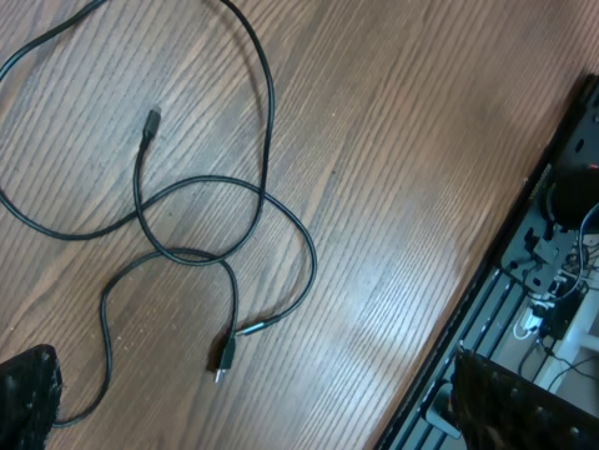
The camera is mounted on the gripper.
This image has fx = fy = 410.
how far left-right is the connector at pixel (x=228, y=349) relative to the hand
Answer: 1.2 inches to the left.
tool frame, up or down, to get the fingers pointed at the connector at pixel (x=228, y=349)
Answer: Down.
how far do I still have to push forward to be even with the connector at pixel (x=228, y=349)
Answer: 8.4 inches.
